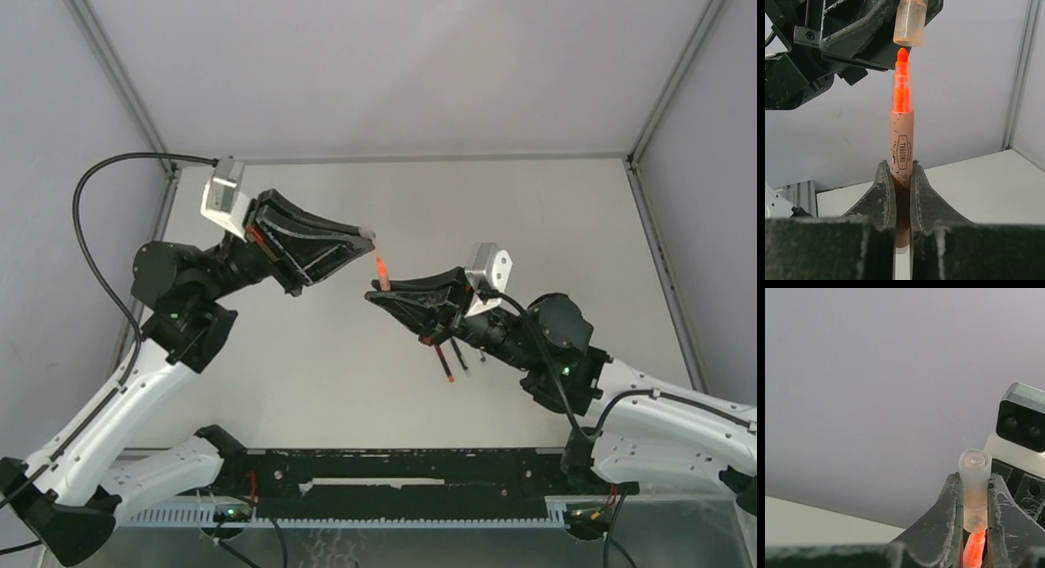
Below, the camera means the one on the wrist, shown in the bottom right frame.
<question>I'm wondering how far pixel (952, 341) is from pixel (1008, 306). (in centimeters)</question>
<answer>Looks like 14.1 centimeters.</answer>
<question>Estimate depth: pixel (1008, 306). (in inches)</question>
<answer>I'd say 27.8 inches.</answer>
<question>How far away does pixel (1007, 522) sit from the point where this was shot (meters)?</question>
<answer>Roughly 0.087 meters from the viewpoint.</answer>
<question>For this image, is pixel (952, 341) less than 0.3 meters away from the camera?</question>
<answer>No</answer>
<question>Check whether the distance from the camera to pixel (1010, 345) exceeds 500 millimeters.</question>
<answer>Yes</answer>
